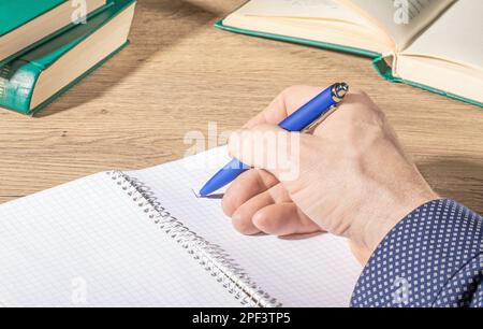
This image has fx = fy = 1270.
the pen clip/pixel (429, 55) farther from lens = pixel (429, 55)
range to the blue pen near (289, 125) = 85cm
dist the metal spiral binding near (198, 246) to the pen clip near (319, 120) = 12cm
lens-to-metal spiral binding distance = 82cm
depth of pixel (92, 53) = 104cm
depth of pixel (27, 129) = 95cm
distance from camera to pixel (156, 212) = 84cm
